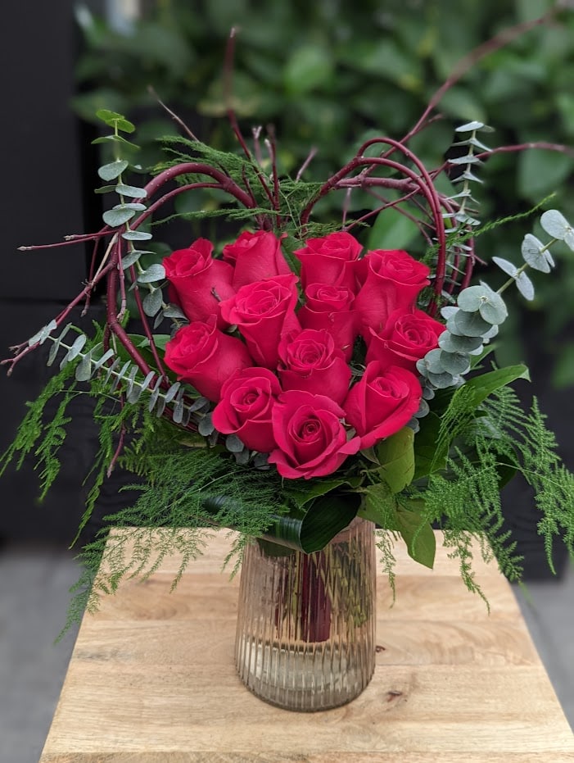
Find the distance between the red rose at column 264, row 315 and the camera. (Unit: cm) Close to 101.1 cm.
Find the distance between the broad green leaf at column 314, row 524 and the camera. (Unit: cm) Close to 107.4 cm.
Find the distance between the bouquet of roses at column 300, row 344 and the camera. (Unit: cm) Close to 102.0 cm.
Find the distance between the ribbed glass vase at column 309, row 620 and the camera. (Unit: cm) Close to 118.3 cm.
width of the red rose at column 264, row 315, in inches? Around 2.7 in across.
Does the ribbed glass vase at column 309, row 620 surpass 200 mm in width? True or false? false
